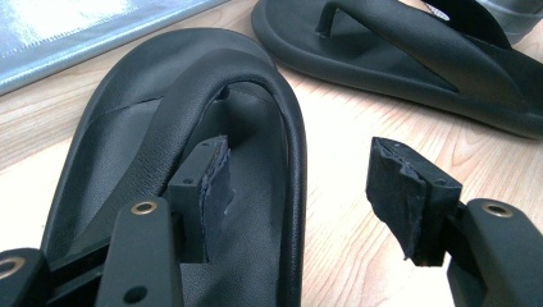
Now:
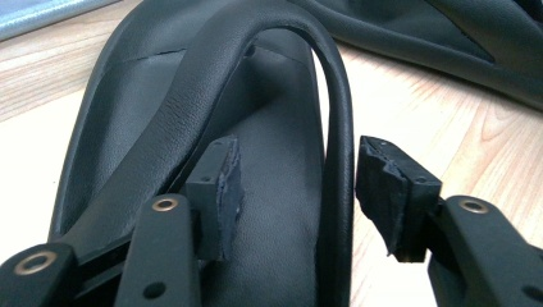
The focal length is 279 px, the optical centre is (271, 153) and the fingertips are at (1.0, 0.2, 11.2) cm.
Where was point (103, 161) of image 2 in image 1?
[85, 208]
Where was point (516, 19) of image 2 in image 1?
[470, 55]
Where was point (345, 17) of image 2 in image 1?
[315, 56]
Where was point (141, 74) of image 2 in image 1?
[123, 123]
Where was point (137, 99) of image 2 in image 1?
[119, 146]
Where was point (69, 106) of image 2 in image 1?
[57, 159]
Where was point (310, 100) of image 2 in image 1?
[279, 140]
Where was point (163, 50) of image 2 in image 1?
[144, 98]
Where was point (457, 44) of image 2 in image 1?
[422, 76]
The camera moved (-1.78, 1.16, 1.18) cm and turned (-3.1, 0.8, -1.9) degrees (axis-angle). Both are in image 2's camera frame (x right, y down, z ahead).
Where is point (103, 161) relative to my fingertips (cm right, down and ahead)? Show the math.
Same point in image 1: (85, 208)
Lens distortion: small
Corrected for the turn = (85, 208) rotated by (3.1, -0.8, 1.9) degrees = (79, 187)
Parallax in y = 187 - 161 = 26 px
Pixels from centre = 187 - 153 = 34 px
Depth = (focal length * move down - pixels from centre * move ahead) / parallax = (279 * 1.16 - 34 * 1.18) / 26 = (323.64 - 40.12) / 26 = 283.52 / 26 = 10.9 cm
Right of the camera = (x - centre x) * depth / focal length = (103 - 271) * 10.9 / 279 = -6.6 cm
Down from the camera = (y - centre y) * depth / focal length = (161 - 153) * 10.9 / 279 = 0.3 cm
Offset = (right, down, depth) - fingertips = (-6.6, 0.3, 10.9) - (1.0, 0.2, 11.2) = (-7.6, 0.1, -0.3) cm
Would closing now pinch that exact spot? no
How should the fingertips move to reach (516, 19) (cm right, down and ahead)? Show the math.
Same point in image 1: (470, 55)
Lens distortion: small
Corrected for the turn = (470, 55) rotated by (3.1, -0.8, 1.9) degrees = (471, 46)
Parallax in x = 471 - 516 = -45 px
Pixels from centre = 471 - 271 = 200 px
Depth = (focal length * move right - pixels from centre * move ahead) / parallax = (279 * (-1.78) - 200 * 1.18) / (-45) = (-496.62 - 236) / (-45) = -732.62 / (-45) = 16.3 cm
Right of the camera = (x - centre x) * depth / focal length = (516 - 271) * 16.3 / 279 = 14.3 cm
Down from the camera = (y - centre y) * depth / focal length = (19 - 153) * 16.3 / 279 = -7.8 cm
Offset = (right, down, depth) - fingertips = (14.3, -7.8, 16.3) - (1.0, 0.2, 11.2) = (13.3, -8.0, 5.1) cm
Would closing now pinch that exact spot? no
